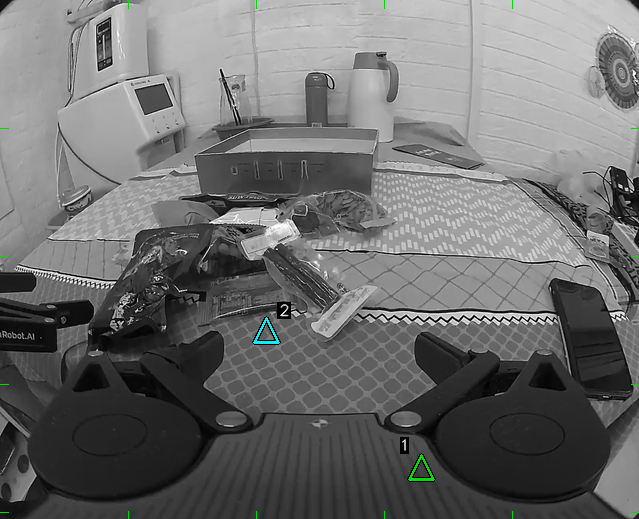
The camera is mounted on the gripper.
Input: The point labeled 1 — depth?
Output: Roughly 1.6 in from the viewpoint.
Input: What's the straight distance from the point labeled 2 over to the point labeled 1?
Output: About 7.4 in, straight-line.
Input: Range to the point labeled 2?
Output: I'd say 8.6 in.
